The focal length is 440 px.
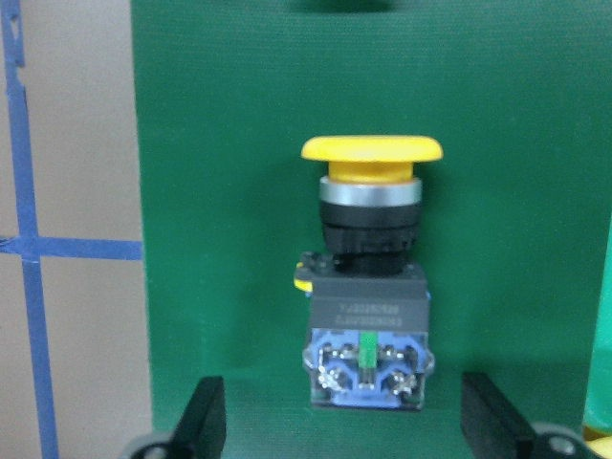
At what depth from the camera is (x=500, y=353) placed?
14.7cm

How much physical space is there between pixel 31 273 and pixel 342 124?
0.618 ft

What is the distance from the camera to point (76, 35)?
0.208 m

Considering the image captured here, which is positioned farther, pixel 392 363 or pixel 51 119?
pixel 51 119

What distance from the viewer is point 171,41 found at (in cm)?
13.8

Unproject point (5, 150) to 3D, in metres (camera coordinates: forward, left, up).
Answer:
(0.220, 0.151, 0.039)

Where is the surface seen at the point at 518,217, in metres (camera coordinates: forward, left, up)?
(0.139, -0.066, 0.004)

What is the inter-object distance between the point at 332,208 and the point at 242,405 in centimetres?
8.2

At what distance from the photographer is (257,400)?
15.6 cm

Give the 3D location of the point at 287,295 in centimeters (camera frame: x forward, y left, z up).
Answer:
(14.9, 0.7, -2.2)

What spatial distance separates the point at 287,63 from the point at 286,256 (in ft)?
0.199

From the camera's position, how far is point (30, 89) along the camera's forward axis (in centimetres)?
21.4

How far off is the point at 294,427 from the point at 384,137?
0.343ft

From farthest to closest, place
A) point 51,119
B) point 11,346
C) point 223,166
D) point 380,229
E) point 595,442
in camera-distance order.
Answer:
point 11,346
point 51,119
point 595,442
point 223,166
point 380,229

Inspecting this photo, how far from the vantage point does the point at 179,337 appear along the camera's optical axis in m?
0.154

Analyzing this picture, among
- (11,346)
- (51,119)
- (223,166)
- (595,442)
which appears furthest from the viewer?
(11,346)

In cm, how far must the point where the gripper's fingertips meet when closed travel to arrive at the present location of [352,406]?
3.3

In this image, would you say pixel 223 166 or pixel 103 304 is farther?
pixel 103 304

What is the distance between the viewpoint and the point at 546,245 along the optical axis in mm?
140

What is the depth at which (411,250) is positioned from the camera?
5.64 inches

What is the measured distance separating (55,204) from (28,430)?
131mm

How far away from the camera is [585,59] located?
0.425 feet

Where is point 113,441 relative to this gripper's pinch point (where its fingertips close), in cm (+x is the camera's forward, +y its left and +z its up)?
(8.4, 11.9, -5.9)

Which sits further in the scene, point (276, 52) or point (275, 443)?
point (275, 443)

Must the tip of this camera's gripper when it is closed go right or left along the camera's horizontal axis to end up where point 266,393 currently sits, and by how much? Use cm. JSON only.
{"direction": "left", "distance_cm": 2.6}

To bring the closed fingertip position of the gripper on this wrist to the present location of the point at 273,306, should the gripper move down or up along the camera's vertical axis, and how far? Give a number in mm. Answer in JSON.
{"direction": "up", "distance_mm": 32}

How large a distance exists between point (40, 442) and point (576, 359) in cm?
27.0
